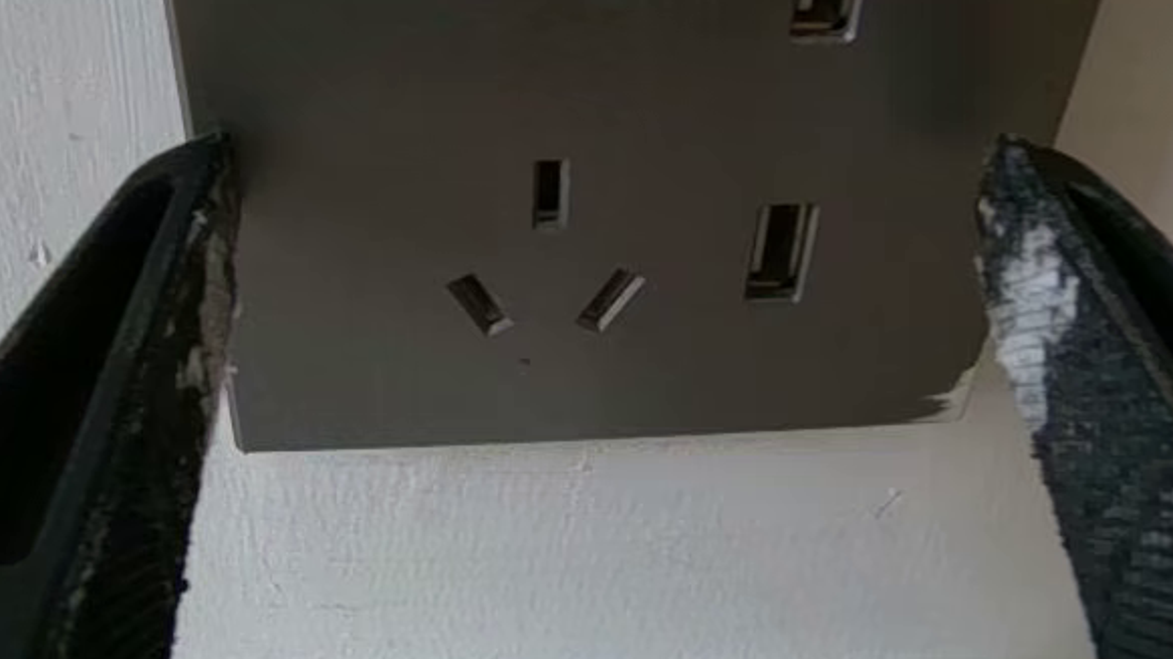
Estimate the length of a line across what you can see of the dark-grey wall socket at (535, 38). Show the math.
Physical size ~ 8.5 cm
Edges: (177, 42), (1084, 33)
Size in the image = sqrt((1084 - 177)**2 + (42 - 33)**2) = 907 px
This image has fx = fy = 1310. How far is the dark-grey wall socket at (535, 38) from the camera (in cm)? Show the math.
Depth = focal length * physical size / size in the image = 1310 * 8.5 / 907 = 12.3 cm
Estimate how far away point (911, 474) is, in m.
0.179
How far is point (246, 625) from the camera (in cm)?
19.7
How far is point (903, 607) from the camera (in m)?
0.202
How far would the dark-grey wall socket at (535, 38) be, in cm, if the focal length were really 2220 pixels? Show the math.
Depth = focal length * physical size / size in the image = 2220 * 8.5 / 907 = 20.8 cm
